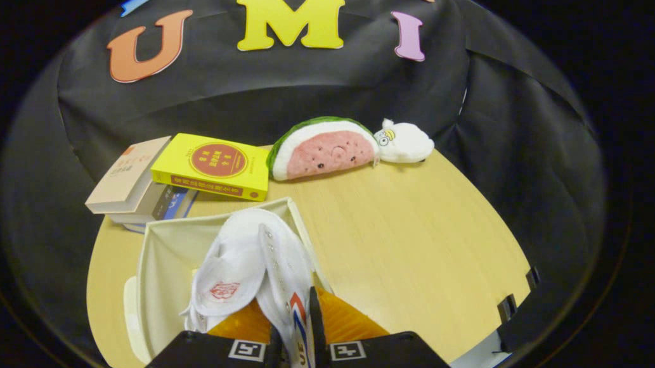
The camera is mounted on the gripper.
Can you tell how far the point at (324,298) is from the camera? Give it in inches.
approximately 4.4in
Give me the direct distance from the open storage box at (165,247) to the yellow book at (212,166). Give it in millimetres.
approximately 242mm
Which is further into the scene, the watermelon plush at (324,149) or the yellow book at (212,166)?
the watermelon plush
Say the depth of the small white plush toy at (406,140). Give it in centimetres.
approximately 56.4cm
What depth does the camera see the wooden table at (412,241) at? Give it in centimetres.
approximately 39.6cm
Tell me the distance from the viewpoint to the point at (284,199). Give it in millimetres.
approximately 233mm
